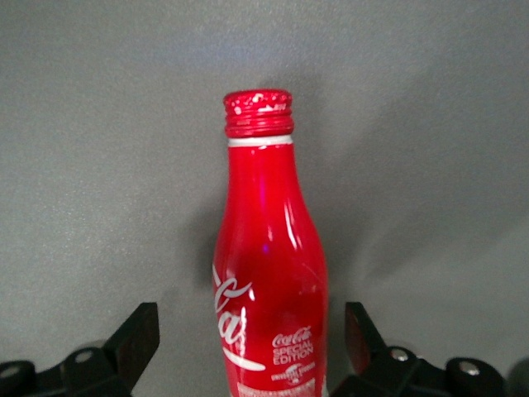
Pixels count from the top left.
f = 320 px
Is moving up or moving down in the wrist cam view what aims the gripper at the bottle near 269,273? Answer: The gripper should go up.
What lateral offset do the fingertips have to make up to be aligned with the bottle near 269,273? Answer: From here, 10mm right.
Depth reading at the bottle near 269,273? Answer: It's about 119mm away.
